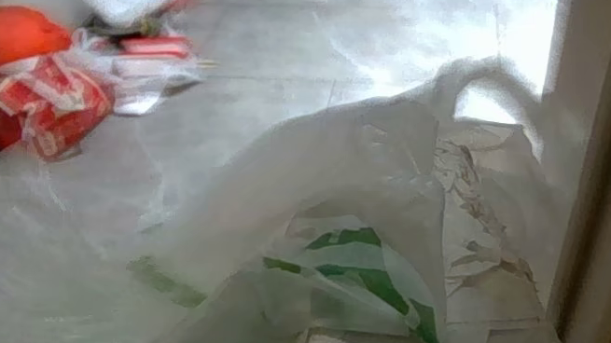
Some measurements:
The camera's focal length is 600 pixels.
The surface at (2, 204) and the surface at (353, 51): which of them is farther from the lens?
surface at (353, 51)
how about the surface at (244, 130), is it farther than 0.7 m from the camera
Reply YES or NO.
YES
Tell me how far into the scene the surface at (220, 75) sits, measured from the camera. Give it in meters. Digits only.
1.61
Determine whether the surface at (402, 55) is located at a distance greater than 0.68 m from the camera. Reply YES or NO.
YES
